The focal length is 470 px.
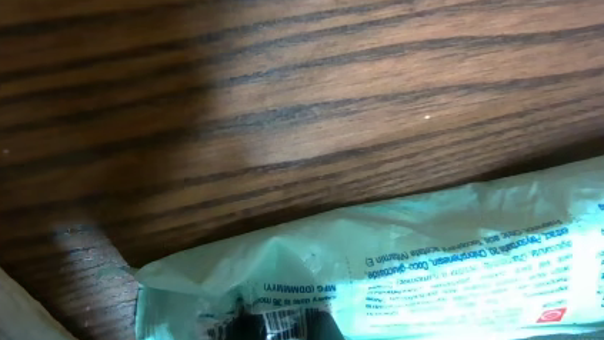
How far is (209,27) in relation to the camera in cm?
7.2

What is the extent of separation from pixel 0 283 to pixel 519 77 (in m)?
0.11

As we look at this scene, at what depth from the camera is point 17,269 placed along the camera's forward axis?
0.261 ft

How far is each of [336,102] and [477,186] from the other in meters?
0.04

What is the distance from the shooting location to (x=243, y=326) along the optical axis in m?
0.08

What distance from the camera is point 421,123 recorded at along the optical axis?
0.310 feet

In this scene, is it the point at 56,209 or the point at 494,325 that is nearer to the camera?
the point at 56,209

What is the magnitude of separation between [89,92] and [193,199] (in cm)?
2.6

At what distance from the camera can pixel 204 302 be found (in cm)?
8.8

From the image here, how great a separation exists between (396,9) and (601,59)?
0.176 ft

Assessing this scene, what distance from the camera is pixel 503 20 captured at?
0.09 m

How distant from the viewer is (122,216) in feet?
0.27

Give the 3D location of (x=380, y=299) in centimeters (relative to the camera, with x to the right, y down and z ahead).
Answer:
(1.6, 2.6, 9.3)

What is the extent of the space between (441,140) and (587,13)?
0.04 meters

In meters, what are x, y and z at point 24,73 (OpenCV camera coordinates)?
(-0.041, -0.014, 0.066)

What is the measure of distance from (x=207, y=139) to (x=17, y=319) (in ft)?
0.15

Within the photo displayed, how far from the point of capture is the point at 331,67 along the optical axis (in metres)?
0.08

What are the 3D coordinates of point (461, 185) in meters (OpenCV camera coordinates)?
(0.036, 0.003, 0.105)

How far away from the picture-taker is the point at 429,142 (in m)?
0.10

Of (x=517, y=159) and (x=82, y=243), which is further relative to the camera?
(x=517, y=159)
